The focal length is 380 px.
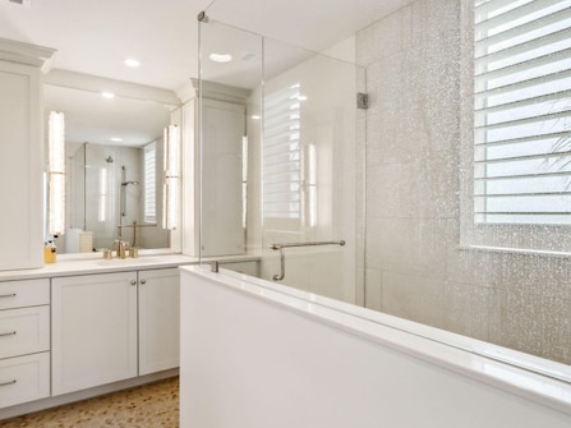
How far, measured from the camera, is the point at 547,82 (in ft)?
3.06

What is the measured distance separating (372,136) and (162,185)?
7.05 ft

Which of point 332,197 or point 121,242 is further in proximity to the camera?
point 121,242

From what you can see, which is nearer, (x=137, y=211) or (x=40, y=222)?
(x=40, y=222)

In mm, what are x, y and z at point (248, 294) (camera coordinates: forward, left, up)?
(1153, 114, -248)

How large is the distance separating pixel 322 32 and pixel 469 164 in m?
0.97

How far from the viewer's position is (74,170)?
2773 mm

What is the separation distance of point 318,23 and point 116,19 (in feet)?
3.73

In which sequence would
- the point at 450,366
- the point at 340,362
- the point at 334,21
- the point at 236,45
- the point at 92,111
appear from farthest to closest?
the point at 92,111 → the point at 236,45 → the point at 334,21 → the point at 340,362 → the point at 450,366

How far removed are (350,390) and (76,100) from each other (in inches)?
113

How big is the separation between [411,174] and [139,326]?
2.22 meters

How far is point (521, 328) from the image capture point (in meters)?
0.82

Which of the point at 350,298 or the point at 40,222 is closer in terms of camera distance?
the point at 350,298

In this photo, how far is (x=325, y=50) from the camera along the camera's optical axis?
1688 mm

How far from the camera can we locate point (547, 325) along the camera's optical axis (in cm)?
80

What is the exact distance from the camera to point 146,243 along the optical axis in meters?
3.10

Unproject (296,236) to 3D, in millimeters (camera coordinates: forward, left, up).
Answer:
(1738, -53, -107)

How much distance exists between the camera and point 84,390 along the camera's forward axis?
245cm

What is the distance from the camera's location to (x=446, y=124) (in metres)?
1.09

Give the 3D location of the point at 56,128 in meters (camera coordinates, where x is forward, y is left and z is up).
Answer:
(2.69, 1.62, 0.61)

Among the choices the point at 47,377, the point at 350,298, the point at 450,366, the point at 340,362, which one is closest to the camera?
the point at 450,366

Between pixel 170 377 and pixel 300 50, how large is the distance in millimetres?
2447

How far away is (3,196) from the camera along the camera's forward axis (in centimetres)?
230
